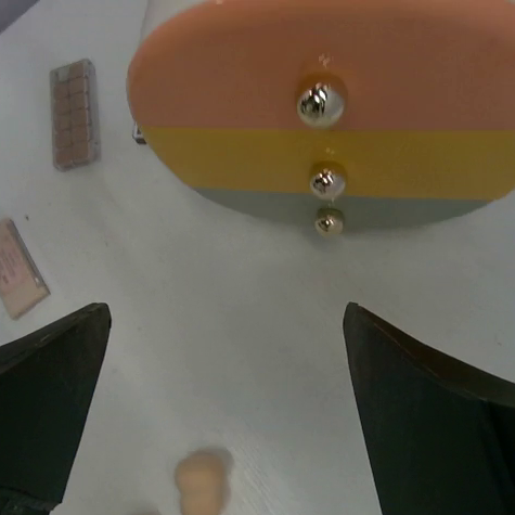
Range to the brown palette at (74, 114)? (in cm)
roughly 46.5 centimetres
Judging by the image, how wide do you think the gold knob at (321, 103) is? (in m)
roughly 0.018 metres
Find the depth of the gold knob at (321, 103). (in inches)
roughly 7.0 inches
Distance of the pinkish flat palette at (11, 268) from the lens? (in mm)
roughly 439 millimetres
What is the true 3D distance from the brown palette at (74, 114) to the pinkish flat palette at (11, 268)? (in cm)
roughly 18.0 centimetres
